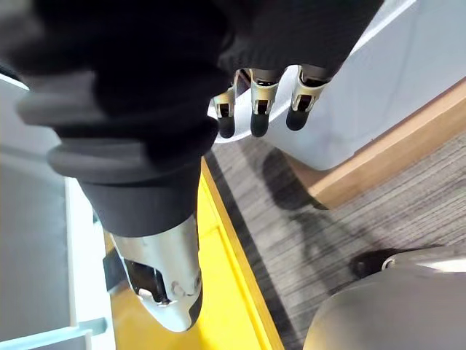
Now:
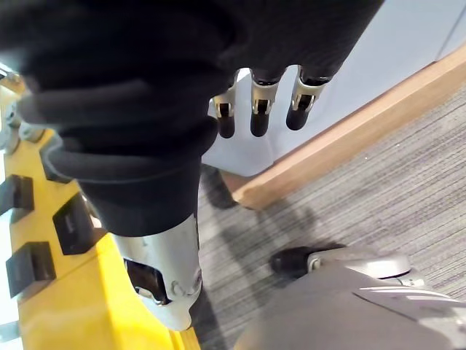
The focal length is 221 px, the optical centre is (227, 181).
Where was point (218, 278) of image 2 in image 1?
[290, 281]
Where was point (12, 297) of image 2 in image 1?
[107, 290]
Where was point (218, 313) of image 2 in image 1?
[293, 319]
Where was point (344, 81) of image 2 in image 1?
[439, 54]
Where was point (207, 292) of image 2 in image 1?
[280, 296]
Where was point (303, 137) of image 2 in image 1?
[390, 121]
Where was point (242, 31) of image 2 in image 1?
on the gripper
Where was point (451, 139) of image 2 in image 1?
out of view
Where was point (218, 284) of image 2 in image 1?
[291, 288]
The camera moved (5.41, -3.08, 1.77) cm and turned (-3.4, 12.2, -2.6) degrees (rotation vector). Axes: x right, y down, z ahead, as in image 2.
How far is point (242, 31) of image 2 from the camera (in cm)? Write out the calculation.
Match in image 1: it moves with the camera, so can't triangulate
Estimated depth: about 5.1 cm
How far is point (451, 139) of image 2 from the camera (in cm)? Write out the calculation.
Match in image 1: out of view, so can't triangulate
Estimated depth: about 49.3 cm
